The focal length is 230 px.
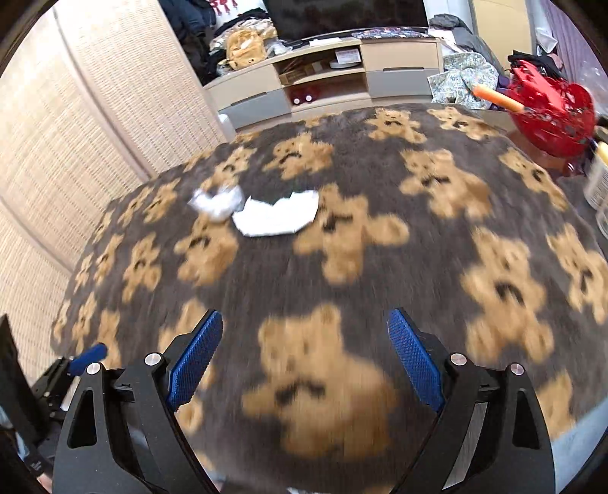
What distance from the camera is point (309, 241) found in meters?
0.234

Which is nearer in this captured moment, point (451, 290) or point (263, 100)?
point (451, 290)

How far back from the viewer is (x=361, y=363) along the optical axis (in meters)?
0.153

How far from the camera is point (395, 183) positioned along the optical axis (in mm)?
245

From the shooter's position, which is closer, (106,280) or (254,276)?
(254,276)

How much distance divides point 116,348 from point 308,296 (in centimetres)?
28.5

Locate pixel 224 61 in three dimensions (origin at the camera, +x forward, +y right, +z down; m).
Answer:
(1.107, -0.521, -1.246)

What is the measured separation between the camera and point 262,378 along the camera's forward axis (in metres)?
0.167

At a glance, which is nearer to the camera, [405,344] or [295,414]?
[405,344]

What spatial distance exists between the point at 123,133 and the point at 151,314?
679 mm

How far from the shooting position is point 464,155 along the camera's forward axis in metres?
0.241

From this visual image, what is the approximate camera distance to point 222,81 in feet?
3.671

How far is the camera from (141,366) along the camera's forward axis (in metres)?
0.061

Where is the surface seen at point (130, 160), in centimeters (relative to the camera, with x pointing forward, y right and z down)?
(59.2, -58.5, -30.3)

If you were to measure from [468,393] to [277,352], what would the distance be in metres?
0.152

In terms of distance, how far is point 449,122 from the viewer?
0.295m

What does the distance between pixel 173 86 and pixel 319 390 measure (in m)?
1.077
